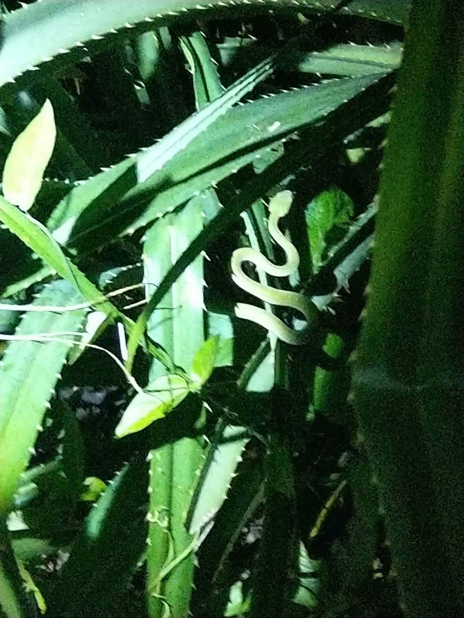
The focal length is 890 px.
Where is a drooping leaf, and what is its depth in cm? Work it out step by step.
Pixel: (153, 404)
Edges: (115, 434), (184, 379)
Apparent size = √((184 - 115)² + (434 - 379)²) = 88 px
Actual size ≈ 8.5 cm
Depth = focal length · actual size / apparent size = 890 · 8.5 / 88 = 86.0 cm
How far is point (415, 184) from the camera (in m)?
0.78
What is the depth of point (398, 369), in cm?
76.8
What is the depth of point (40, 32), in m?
0.85
